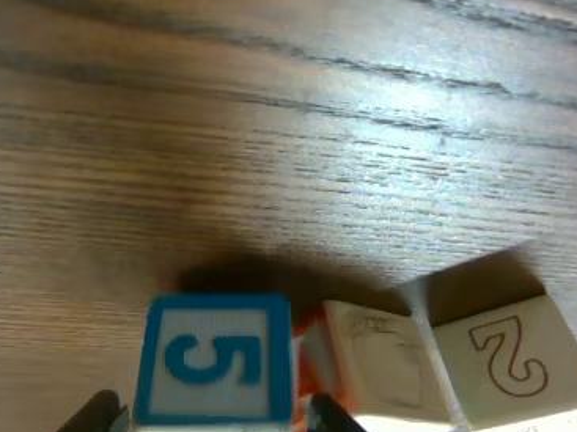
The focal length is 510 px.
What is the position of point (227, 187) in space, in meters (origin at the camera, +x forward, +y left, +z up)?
(0.094, 0.011, 0.005)

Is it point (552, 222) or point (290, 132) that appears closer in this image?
point (290, 132)

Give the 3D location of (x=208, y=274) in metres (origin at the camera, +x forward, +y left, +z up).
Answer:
(0.113, 0.018, -0.013)

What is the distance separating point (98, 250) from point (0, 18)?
0.05 meters

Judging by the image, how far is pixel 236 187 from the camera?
9.4cm

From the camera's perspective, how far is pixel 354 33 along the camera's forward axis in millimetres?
75

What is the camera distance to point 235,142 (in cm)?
8.6

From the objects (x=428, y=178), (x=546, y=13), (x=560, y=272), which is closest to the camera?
(x=546, y=13)

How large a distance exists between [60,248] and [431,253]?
0.08 meters

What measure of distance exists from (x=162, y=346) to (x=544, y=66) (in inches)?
3.13

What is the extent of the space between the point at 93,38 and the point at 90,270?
0.06m

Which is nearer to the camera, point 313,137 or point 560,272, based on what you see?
point 313,137

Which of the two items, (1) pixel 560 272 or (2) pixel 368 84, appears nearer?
(2) pixel 368 84

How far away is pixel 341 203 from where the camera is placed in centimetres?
10.2

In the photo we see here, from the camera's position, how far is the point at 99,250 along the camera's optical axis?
101 mm

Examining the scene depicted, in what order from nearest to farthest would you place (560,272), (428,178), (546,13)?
(546,13)
(428,178)
(560,272)

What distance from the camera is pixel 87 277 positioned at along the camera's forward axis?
10.7 centimetres

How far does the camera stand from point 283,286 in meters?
0.12

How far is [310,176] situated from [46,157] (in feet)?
0.15

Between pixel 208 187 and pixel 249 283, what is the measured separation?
33 millimetres

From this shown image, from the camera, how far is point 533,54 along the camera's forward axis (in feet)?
0.28

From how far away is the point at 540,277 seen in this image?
13.6cm

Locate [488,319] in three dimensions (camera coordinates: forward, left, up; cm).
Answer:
(14.2, -5.2, -2.7)
